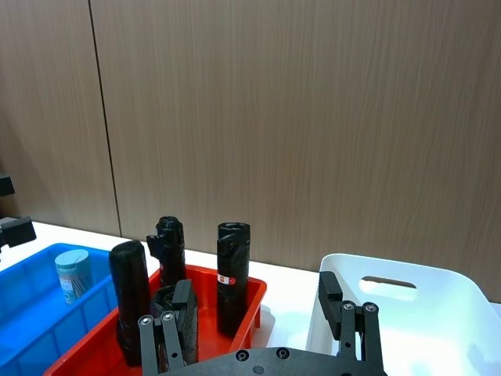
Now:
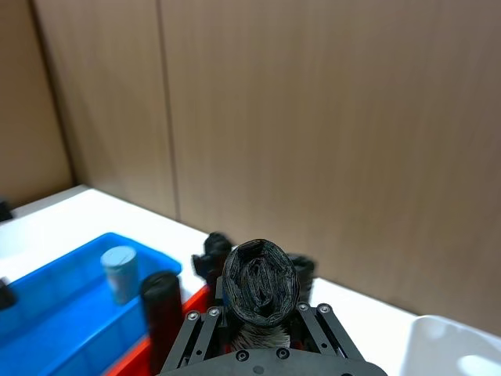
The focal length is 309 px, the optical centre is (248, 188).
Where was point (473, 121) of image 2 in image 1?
[345, 118]
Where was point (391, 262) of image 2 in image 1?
[308, 234]
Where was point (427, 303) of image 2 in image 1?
hidden
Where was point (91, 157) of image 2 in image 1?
[23, 186]
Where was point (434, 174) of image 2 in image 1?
[326, 159]
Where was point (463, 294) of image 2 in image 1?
[360, 249]
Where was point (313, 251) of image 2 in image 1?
hidden
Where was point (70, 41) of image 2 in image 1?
[1, 72]
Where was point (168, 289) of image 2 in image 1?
[135, 251]
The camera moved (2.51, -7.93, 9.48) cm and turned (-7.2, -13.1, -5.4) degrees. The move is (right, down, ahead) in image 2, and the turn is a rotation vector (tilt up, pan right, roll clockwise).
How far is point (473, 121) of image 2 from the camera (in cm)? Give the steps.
Match in image 1: (345, 118)
Lens distortion: small
With the camera's turn undone = (345, 118) rotated by (7.2, 13.1, 5.4) degrees = (445, 80)
Shift in y = 80 - 121 = -41 px
Pixels from centre = 80 - 188 = -108 px
Depth = (focal length * move down - pixels from centre * move ahead) / shift = (309 * (-7.93) - (-108) * 9.48) / (-41) = (-2450.37 - (-1023.84)) / (-41) = -1426.53 / (-41) = 34.8 cm
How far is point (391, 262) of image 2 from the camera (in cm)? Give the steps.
Match in image 1: (308, 234)
Lens distortion: small
With the camera's turn undone = (308, 234) rotated by (7.2, 13.1, 5.4) degrees = (382, 206)
Shift in y = 206 - 262 = -56 px
Pixels from centre = 206 - 188 = 18 px
Depth = (focal length * move down - pixels from centre * move ahead) / shift = (309 * (-7.93) - 18 * 9.48) / (-56) = (-2450.37 - 170.64) / (-56) = -2621.01 / (-56) = 46.8 cm
